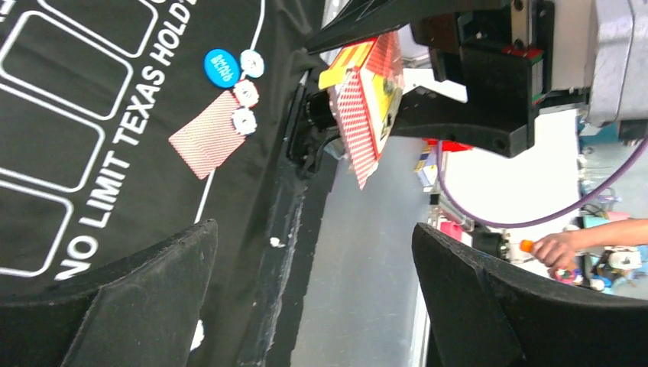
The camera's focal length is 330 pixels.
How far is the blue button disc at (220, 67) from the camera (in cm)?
40.4
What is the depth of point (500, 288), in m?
0.078
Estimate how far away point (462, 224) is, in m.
0.985
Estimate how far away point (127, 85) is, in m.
0.355
